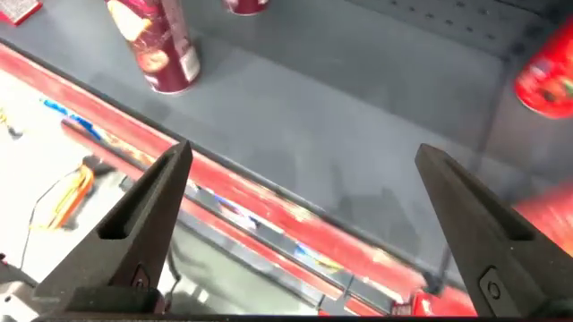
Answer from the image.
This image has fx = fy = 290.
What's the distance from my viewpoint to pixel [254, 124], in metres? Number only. 0.343
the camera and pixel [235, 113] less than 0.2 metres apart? nope
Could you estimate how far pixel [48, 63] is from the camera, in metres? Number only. 0.372
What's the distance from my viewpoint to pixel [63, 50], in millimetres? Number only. 382
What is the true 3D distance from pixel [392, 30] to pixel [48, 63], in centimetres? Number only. 46.8
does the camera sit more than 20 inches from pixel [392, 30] nope
